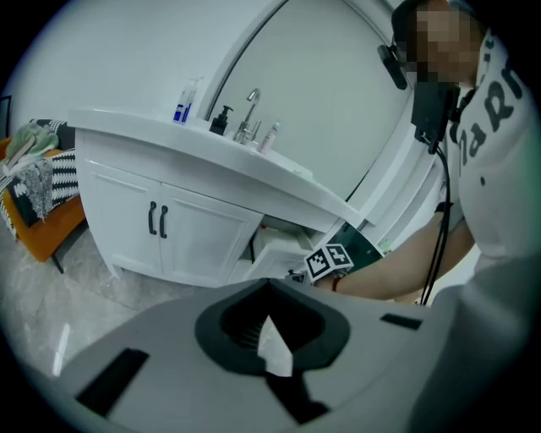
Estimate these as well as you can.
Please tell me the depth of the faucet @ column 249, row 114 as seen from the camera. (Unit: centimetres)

Somewhere near 51.0 cm.

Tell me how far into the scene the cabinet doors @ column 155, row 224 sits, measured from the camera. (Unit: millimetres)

Around 308 mm.

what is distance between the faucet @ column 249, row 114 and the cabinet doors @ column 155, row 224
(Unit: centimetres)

Looks like 60.5 cm.

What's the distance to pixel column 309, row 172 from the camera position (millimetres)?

About 804 mm.

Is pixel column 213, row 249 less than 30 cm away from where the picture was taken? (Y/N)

N

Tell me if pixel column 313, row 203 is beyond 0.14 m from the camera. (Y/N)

Y

